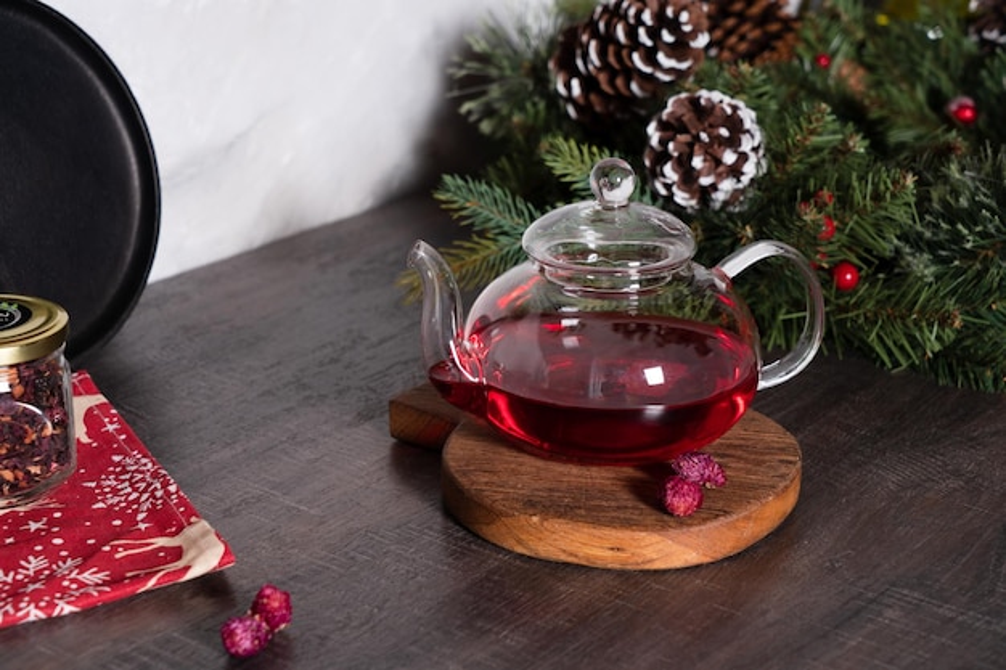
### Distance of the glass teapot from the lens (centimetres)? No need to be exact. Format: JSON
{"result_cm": 95}

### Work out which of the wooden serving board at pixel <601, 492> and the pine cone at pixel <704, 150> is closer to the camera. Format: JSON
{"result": "wooden serving board"}

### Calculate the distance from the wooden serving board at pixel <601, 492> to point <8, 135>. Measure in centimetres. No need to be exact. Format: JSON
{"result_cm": 40}

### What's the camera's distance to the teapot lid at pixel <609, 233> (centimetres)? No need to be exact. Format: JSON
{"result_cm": 96}

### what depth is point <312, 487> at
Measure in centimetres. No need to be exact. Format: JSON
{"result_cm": 101}

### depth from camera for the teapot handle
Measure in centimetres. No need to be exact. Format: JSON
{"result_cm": 101}

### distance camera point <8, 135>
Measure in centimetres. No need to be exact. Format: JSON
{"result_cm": 114}

